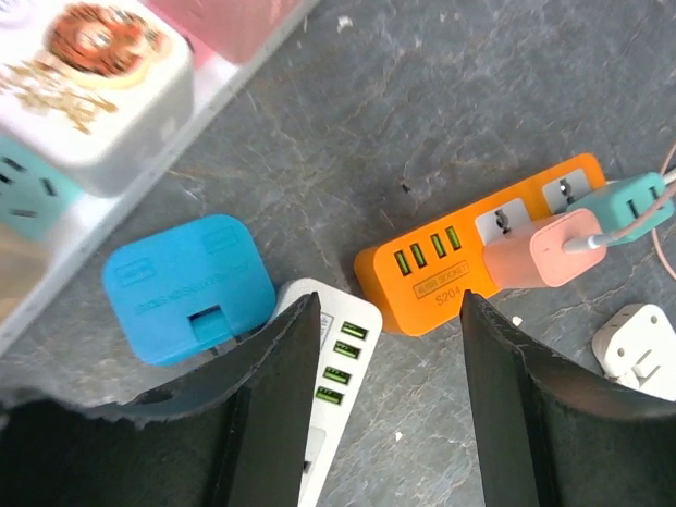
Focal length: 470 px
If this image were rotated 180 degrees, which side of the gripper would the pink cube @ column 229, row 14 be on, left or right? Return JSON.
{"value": "right"}
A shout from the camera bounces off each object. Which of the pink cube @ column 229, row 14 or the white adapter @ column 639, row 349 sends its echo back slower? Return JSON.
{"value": "the white adapter"}
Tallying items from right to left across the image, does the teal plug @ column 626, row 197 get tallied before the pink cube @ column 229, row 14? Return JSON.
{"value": "yes"}
